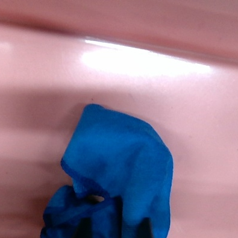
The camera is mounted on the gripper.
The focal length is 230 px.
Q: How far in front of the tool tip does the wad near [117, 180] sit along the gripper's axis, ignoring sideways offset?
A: 0.6 centimetres
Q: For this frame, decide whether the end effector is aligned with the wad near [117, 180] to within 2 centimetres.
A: No
